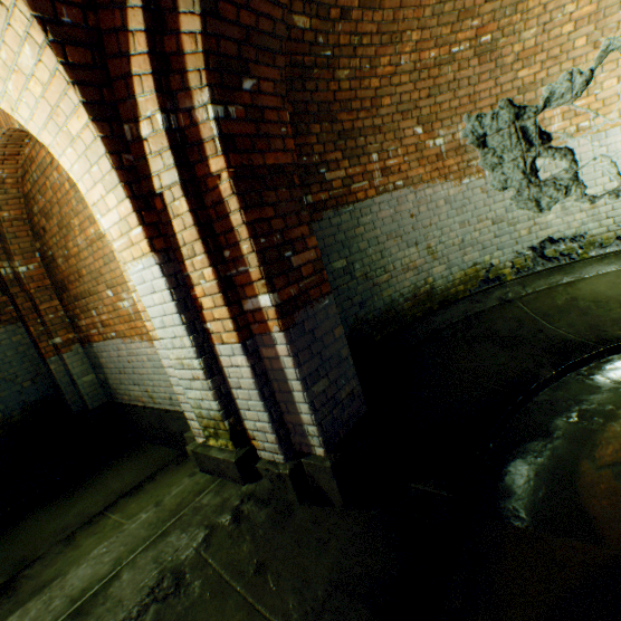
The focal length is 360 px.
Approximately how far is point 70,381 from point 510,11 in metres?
7.98

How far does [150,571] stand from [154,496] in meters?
1.46

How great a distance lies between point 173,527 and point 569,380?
3.88 m

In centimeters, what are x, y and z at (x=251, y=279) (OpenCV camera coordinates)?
(-40, -21, 246)

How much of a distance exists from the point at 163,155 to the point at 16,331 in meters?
5.41

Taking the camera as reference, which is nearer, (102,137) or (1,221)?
(102,137)

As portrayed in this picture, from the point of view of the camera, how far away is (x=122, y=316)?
4.57 metres

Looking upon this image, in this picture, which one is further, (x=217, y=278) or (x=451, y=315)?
(x=451, y=315)

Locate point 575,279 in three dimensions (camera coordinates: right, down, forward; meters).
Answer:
(3.72, -0.42, 5.01)

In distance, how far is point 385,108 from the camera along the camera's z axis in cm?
425

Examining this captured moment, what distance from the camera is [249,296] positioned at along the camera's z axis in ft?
8.30

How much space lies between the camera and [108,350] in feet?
17.2

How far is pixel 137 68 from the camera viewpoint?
7.06ft

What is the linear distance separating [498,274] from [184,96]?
15.1 feet

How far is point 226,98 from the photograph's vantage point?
2195 millimetres

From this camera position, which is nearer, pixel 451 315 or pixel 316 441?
pixel 316 441

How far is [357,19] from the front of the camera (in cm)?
360

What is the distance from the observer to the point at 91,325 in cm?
533

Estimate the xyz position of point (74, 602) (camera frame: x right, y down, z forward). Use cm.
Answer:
(-146, 181, 215)

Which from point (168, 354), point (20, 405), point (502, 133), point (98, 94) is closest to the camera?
point (98, 94)

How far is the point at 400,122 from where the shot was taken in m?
4.38

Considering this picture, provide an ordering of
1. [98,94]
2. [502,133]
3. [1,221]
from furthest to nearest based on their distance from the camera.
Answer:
[1,221], [502,133], [98,94]

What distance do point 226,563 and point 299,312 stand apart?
1.72 m
